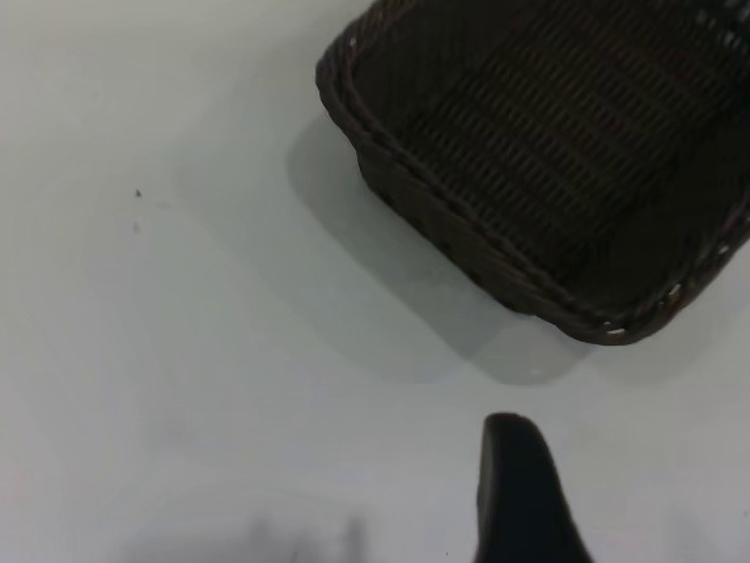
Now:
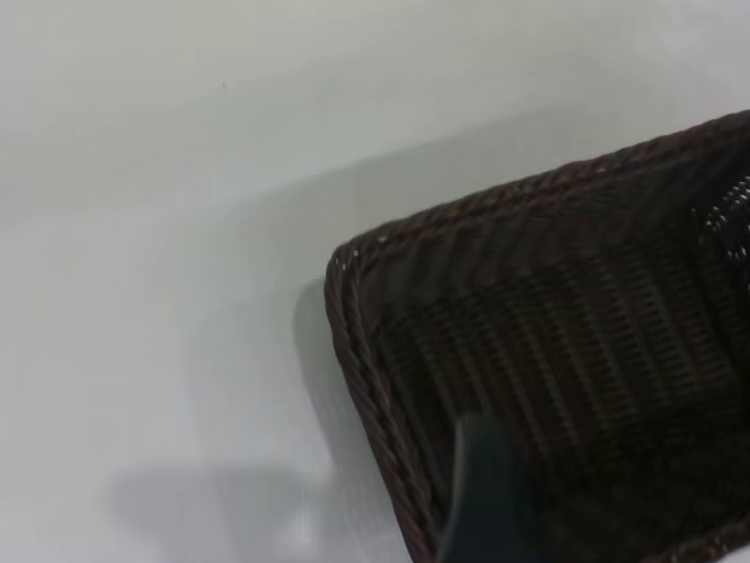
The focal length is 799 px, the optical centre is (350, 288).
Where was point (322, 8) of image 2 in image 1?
out of view
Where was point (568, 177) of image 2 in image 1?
out of view
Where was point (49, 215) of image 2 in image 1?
out of view
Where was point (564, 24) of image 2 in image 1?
out of view
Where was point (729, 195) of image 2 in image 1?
out of view
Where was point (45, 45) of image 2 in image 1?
out of view
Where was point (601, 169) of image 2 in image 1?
out of view
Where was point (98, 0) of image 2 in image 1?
out of view
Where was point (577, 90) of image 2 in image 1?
out of view
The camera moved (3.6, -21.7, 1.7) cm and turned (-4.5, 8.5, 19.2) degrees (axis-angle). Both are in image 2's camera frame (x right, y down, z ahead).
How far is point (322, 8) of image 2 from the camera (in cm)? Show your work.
In image 1: out of view, so can't triangulate
Estimated depth: about 53.7 cm
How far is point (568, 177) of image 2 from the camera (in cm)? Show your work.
In image 1: out of view, so can't triangulate
Estimated depth: about 41.3 cm
